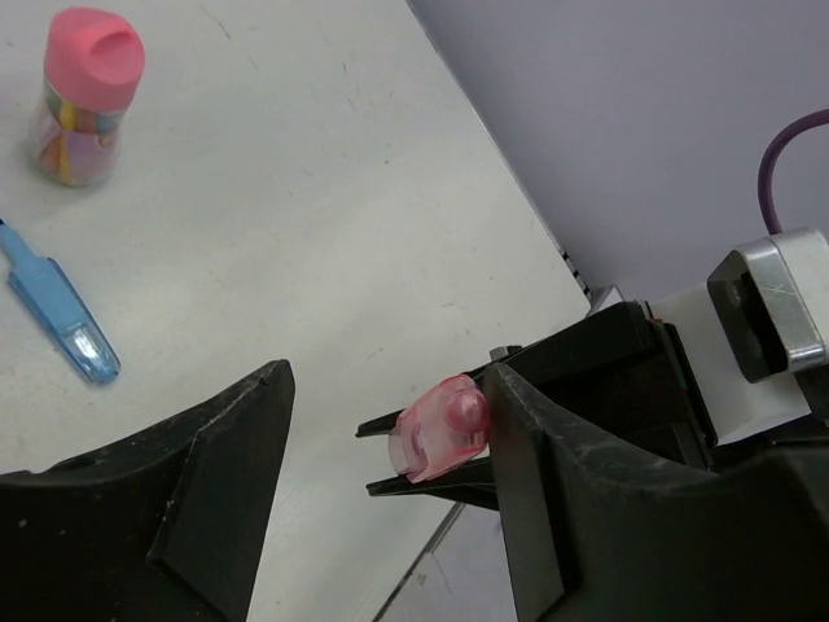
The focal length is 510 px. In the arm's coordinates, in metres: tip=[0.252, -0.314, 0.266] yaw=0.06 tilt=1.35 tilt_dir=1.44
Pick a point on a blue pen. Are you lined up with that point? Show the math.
Blue pen: at (39, 279)
Going straight down, the gripper lands at: (159, 455)
Error right in the picture ≈ -0.088 m
Error up in the picture ≈ 0.094 m
Picture right, in the arm's axes = (cos(yaw), sin(yaw)) = (cos(0.06), sin(0.06)) = (0.998, 0.060)
Picture up, in the arm's axes = (-sin(yaw), cos(yaw)) = (-0.060, 0.998)
Move = error right × picture right + error up × picture up = -0.088 × (0.998, 0.060) + 0.094 × (-0.060, 0.998) = (-0.093, 0.089) m
Goal = tip + move = (0.252, -0.314) + (-0.093, 0.089) = (0.159, -0.225) m
Length of the move = √((-0.093)² + 0.089²) = 0.129 m
Lined up (within 0.02 m)? 0.129 ≥ 0.02, so no
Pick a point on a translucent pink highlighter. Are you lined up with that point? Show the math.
Translucent pink highlighter: at (442, 430)
Going straight down, the gripper lands at: (159, 455)
Error right in the picture ≈ 0.013 m
Error up in the picture ≈ -0.017 m (measured in the arm's xy plane; from this camera angle, the point appears above the landing spot)
Picture right, in the arm's axes = (cos(yaw), sin(yaw)) = (cos(0.06), sin(0.06)) = (0.998, 0.060)
Picture up, in the arm's axes = (-sin(yaw), cos(yaw)) = (-0.060, 0.998)
Move = error right × picture right + error up × picture up = 0.013 × (0.998, 0.060) + (-0.017) × (-0.060, 0.998) = (0.014, -0.016) m
Goal = tip + move = (0.252, -0.314) + (0.014, -0.016) = (0.266, -0.330) m
Length of the move = √(0.014² + (-0.016)²) = 0.021 m
Lined up (within 0.02 m)? 0.021 ≥ 0.02, so no
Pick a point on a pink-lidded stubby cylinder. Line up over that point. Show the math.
Pink-lidded stubby cylinder: at (93, 68)
Going straight down, the gripper lands at: (159, 455)
Error right in the picture ≈ -0.092 m
Error up in the picture ≈ 0.164 m
Picture right, in the arm's axes = (cos(yaw), sin(yaw)) = (cos(0.06), sin(0.06)) = (0.998, 0.060)
Picture up, in the arm's axes = (-sin(yaw), cos(yaw)) = (-0.060, 0.998)
Move = error right × picture right + error up × picture up = -0.092 × (0.998, 0.060) + 0.164 × (-0.060, 0.998) = (-0.102, 0.158) m
Goal = tip + move = (0.252, -0.314) + (-0.102, 0.158) = (0.150, -0.156) m
Length of the move = √((-0.102)² + 0.158²) = 0.188 m
Lined up before moving (within 0.02 m)? 0.188 ≥ 0.02, so no
